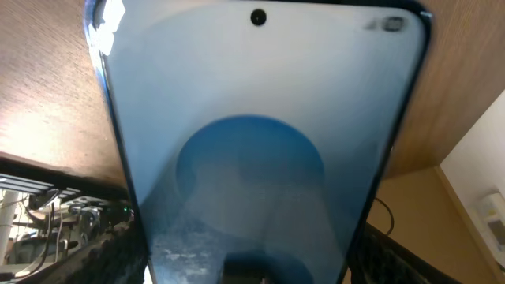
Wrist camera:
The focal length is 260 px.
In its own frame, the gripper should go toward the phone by zero centimetres to the right and six centimetres up.
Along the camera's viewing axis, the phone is six centimetres out.
